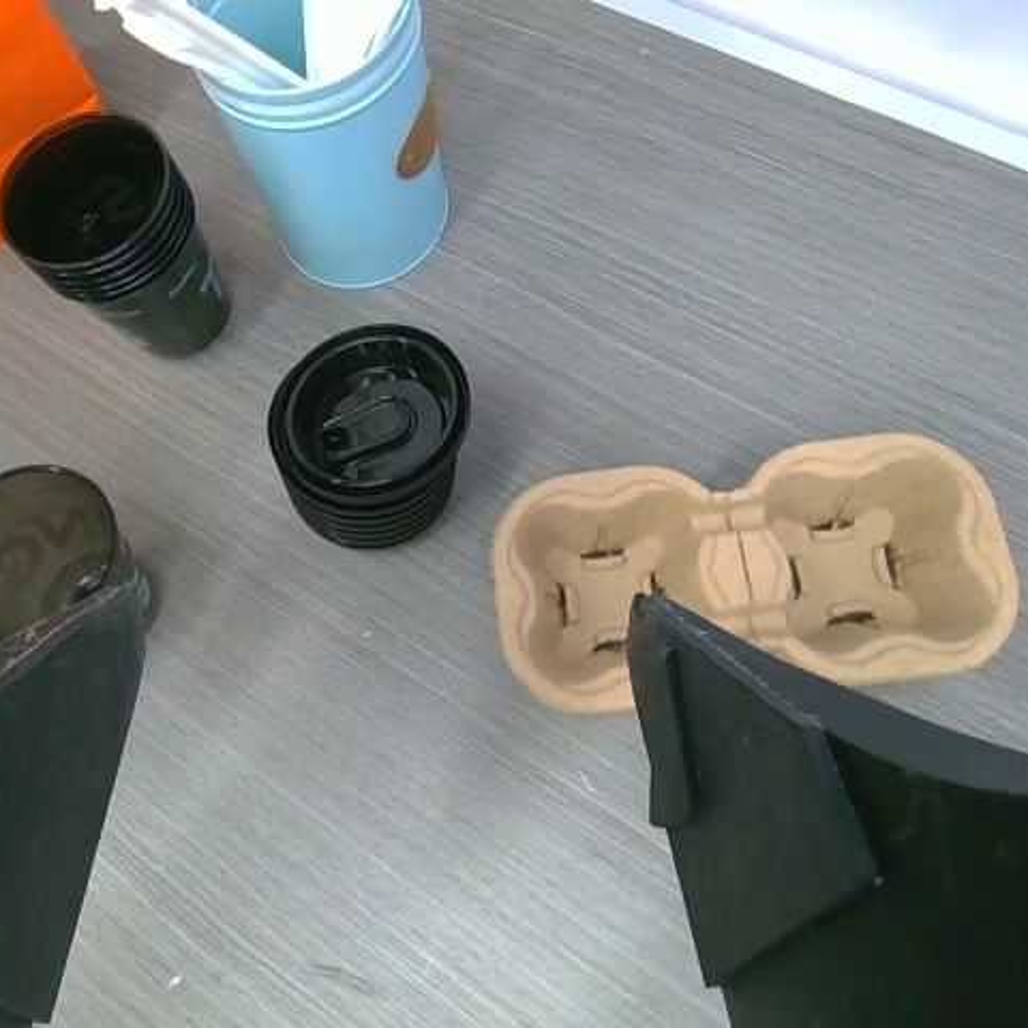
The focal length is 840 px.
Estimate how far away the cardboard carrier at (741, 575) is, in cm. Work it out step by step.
Actual size ≈ 21.6 cm
Edges: (495, 604), (1008, 544)
Size in pixels = √((1008 − 495)² + (604 − 544)²) = 516 px
Distance from the camera = focal length × actual size / size in pixels = 840 × 21.6 / 516 = 35.2 cm
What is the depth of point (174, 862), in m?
0.426
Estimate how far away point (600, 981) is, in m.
0.382
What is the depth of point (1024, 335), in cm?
43.4
